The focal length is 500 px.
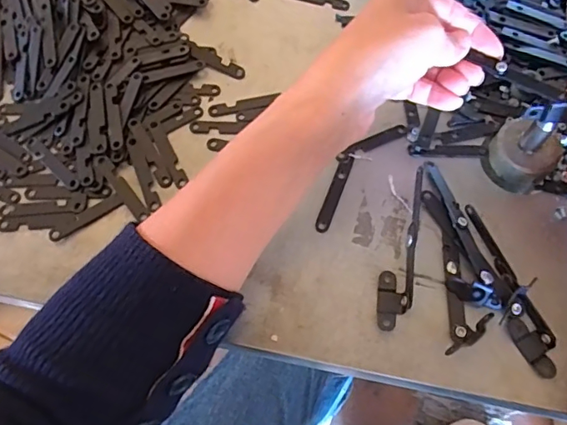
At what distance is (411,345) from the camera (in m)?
0.275

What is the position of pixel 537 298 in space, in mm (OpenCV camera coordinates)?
(148, 50, 285)

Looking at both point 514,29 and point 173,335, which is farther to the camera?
point 514,29

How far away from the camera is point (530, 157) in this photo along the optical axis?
1.000 feet

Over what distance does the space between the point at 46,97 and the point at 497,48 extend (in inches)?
11.16

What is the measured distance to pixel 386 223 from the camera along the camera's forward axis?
304mm

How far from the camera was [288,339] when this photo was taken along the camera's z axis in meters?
0.279

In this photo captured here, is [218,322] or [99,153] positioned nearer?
[218,322]

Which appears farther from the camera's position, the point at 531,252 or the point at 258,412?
the point at 258,412

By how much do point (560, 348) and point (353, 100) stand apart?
182mm

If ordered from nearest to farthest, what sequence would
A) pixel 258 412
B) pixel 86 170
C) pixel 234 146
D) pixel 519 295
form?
pixel 234 146 < pixel 519 295 < pixel 86 170 < pixel 258 412

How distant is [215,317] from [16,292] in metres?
0.133

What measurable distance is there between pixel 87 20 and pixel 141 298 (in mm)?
225

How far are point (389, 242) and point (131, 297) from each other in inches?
5.95

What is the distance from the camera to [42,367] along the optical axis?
0.745ft

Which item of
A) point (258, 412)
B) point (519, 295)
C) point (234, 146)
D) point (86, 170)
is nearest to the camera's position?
point (234, 146)

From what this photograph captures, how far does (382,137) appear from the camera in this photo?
0.329 meters

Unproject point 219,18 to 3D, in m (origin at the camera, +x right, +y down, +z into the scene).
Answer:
(-0.047, -0.142, 0.372)

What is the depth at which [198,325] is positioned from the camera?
23.9 centimetres

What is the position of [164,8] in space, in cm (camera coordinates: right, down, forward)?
(-8.5, -14.6, 36.4)

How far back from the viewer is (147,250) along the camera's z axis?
9.21 inches

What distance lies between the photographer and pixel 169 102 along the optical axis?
0.339m

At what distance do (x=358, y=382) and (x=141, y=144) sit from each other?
0.851 meters
